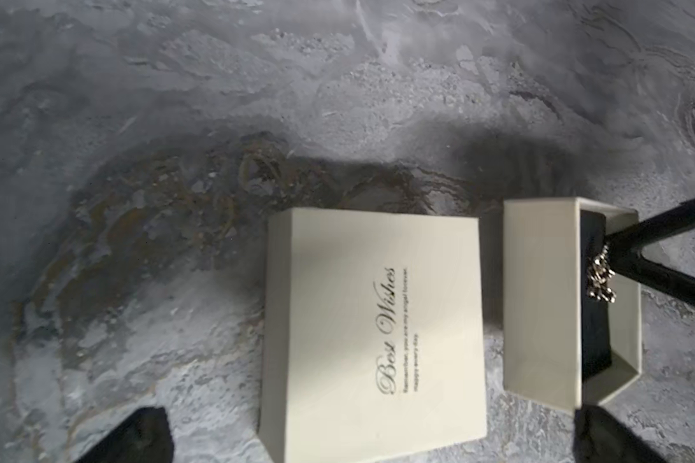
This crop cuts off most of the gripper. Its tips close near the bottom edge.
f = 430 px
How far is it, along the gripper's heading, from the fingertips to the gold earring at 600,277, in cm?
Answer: 11.3
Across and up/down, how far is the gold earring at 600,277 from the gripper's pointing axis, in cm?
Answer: 11.5 to the right, 4.6 down
